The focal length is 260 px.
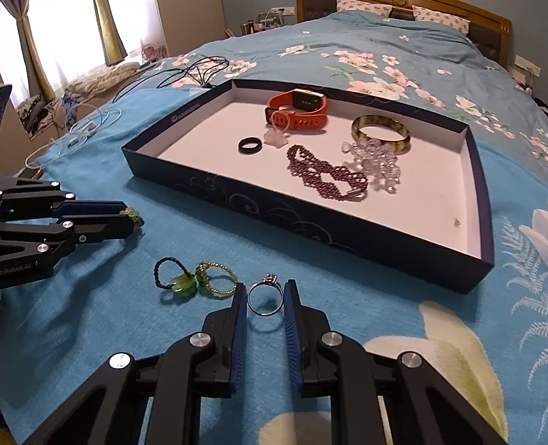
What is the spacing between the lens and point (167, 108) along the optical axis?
0.318 metres

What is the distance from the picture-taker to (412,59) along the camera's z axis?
75.6 centimetres

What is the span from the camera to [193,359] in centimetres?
6.8

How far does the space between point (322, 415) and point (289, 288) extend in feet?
0.210

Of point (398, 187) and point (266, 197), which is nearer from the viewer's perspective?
point (266, 197)

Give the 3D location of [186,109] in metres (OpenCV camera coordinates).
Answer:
(-0.098, -0.130, 0.268)

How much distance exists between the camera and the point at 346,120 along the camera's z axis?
0.872 ft

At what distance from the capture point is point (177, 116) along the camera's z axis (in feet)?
0.851

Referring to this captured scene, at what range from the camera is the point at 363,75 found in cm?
49.9

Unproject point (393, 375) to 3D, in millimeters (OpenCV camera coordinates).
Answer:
(37, 47, 65)

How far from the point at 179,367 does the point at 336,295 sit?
0.096 m

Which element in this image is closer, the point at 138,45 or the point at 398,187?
the point at 398,187

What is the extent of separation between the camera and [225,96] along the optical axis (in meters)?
0.314

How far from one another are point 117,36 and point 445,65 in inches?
99.87

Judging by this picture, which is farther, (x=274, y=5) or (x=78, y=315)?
(x=274, y=5)

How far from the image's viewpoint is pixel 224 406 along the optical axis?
101 millimetres

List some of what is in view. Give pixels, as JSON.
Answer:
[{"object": "silver ring", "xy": [265, 297]}]

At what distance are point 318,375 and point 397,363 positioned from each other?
2.5 centimetres
